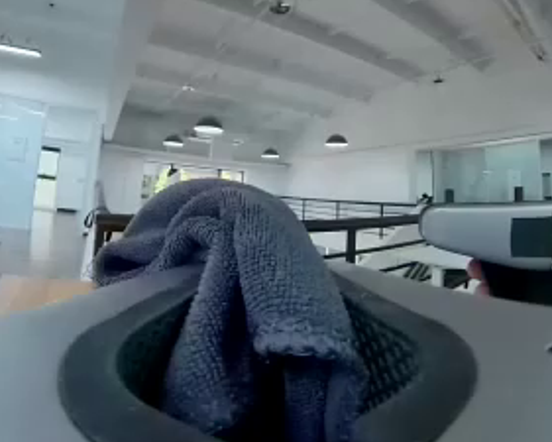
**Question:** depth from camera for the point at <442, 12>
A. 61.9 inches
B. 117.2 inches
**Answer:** B.

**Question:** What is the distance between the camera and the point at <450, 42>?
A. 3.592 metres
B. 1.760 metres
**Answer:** A.

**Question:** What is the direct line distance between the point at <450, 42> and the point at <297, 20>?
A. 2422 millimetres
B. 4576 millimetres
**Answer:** A.

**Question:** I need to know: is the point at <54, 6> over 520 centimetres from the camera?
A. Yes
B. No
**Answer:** B.

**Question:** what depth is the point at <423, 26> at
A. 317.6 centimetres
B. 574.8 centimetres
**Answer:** A.

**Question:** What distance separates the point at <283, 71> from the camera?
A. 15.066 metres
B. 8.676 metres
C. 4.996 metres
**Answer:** C.

